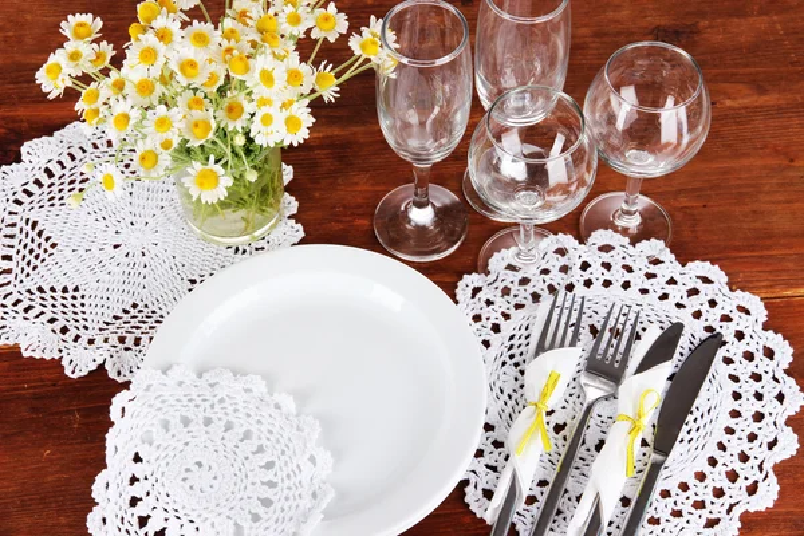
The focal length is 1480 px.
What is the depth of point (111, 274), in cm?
97.9
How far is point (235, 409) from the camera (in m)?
0.889
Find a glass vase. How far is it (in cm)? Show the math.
Position in the image: (239, 204)
Edges: (190, 228), (283, 181)
Size in the image = sqrt((283 - 190)^2 + (228 - 181)^2) = 104 px
Physical size ≈ 6.8 cm
Distance from the camera = focal length * physical size / size in the image = 1480 * 6.8 / 104 = 96.8 cm
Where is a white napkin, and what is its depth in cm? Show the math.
Position in the image: (529, 416)
Edges: (495, 520), (548, 306)
Size in the image = sqrt((548 - 495)^2 + (520 - 306)^2) = 220 px
Physical size ≈ 13.4 cm
Distance from the camera = focal length * physical size / size in the image = 1480 * 13.4 / 220 = 90.1 cm
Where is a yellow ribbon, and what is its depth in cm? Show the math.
Position in the image: (638, 426)
Edges: (626, 475), (649, 389)
Size in the image = sqrt((649 - 626)^2 + (475 - 389)^2) = 89 px
Physical size ≈ 5.2 cm
Distance from the camera = focal length * physical size / size in the image = 1480 * 5.2 / 89 = 86.5 cm
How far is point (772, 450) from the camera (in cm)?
89.8
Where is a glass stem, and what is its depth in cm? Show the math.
Position in the image: (630, 205)
Edges: (626, 228), (635, 177)
Size in the image = sqrt((635 - 626)^2 + (228 - 177)^2) = 52 px
Physical size ≈ 3.5 cm
Distance from the camera = focal length * physical size / size in the image = 1480 * 3.5 / 52 = 99.6 cm
